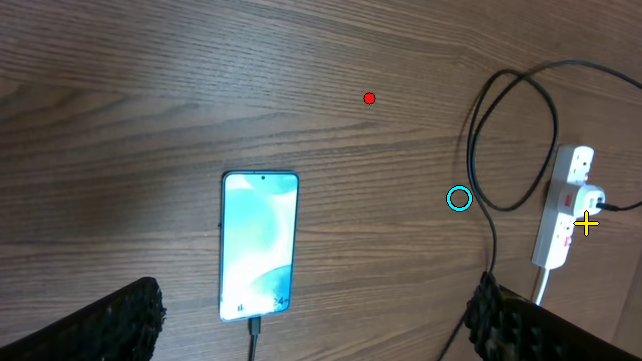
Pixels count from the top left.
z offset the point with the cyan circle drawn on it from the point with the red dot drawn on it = 9.4 cm
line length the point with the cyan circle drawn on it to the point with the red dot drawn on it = 20.2 cm
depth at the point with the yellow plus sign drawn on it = 61.0 cm
